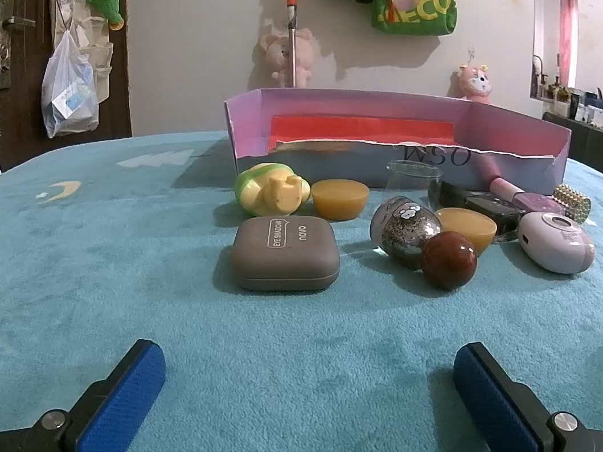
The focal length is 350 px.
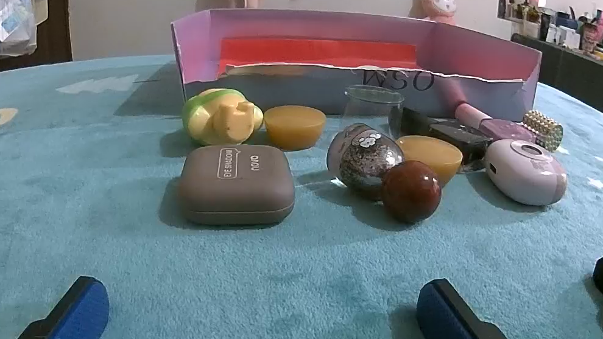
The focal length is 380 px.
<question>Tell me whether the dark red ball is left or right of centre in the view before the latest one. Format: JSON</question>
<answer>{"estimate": "right"}</answer>
